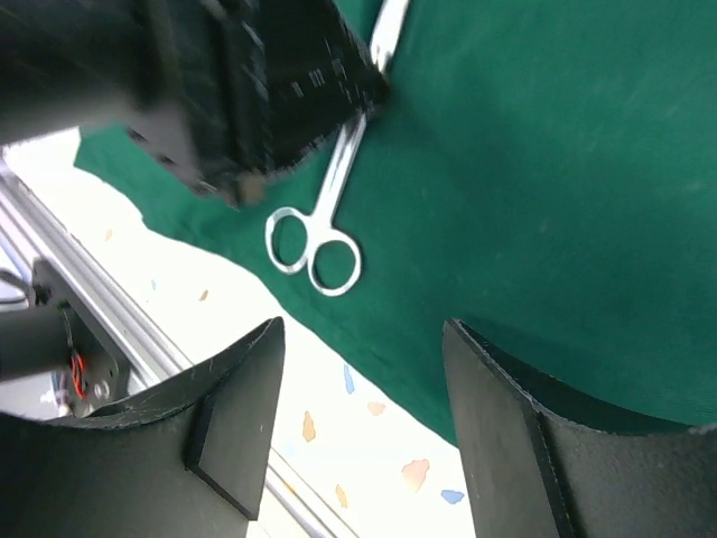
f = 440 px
quick check: the spot at pixel <91, 374> or the spot at pixel <530, 297> closer to cam?
=> The spot at pixel <530, 297>
quick check: the spot at pixel <641, 165> or the spot at pixel <517, 337> closer to cam?
=> The spot at pixel <641, 165>
quick check: the spot at pixel <396, 216> or the spot at pixel <520, 148> closer to cam?
=> The spot at pixel <520, 148>
What depth does the camera see the spot at pixel <295, 438> at?
=> Approximately 24.2 cm
For the log: distance between the spot at pixel <396, 216> and the spot at pixel <520, 148>?
=> Approximately 5.7 cm
How far is the spot at pixel <91, 374> to the spot at pixel <530, 297>?
=> Approximately 38.7 cm
